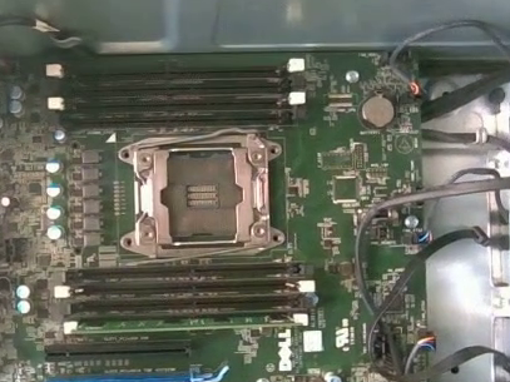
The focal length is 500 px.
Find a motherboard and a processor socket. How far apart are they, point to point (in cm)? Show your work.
Motherboard: at (169, 203), depth ≈ 31.6 cm
Processor socket: at (199, 188), depth ≈ 31.7 cm
Gap in the image plane ≈ 2.1 cm
Depth gap = 31.7 - 31.6 = 0.1 cm
Total distance = sqrt(gap in the image plane^2 + depth gap^2) = sqrt(2.1^2 + 0.1^2) = 2.1 cm
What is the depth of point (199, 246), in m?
0.32
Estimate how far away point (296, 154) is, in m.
0.32
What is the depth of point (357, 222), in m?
0.32
